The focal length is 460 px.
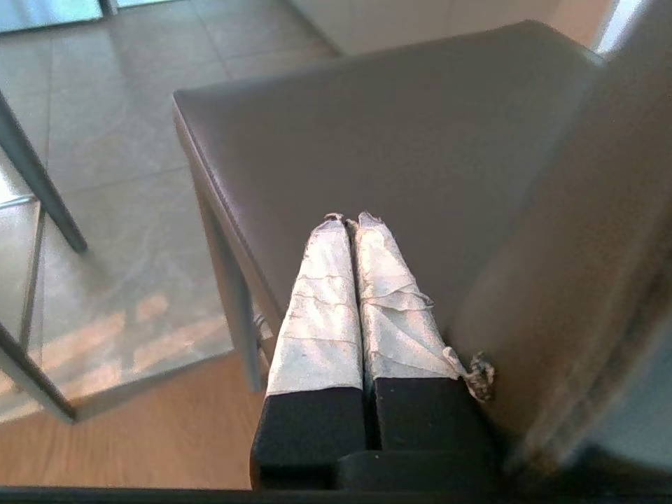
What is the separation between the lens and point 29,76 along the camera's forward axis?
1542 millimetres

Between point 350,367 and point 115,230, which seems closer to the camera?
point 350,367

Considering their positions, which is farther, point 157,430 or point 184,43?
point 184,43

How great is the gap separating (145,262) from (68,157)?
51.0cm

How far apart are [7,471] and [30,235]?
56.9cm

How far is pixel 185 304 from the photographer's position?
0.934 m

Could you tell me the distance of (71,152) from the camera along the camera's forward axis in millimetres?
1265

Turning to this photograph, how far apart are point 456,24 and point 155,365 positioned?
2.974 ft

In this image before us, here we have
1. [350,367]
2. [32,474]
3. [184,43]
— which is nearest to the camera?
[350,367]

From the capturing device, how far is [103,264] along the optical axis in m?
0.995

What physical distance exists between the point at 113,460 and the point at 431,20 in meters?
1.077

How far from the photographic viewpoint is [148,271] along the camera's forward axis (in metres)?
0.989

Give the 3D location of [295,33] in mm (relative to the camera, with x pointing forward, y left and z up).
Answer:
(1835, 165, 889)

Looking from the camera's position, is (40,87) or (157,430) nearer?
(157,430)

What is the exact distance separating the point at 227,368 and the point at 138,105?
1.029 meters

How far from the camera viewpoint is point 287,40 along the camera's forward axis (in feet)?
5.887

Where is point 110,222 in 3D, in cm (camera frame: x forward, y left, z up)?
(108.4, 55.7, 7.4)

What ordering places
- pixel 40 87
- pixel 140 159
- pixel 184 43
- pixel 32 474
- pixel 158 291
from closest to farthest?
pixel 32 474 → pixel 158 291 → pixel 140 159 → pixel 40 87 → pixel 184 43

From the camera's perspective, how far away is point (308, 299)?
10.1 cm

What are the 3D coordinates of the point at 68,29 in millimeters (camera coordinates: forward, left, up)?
(1800, 1105, 921)

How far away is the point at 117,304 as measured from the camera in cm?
92.4

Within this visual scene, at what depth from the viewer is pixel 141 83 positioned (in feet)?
5.040
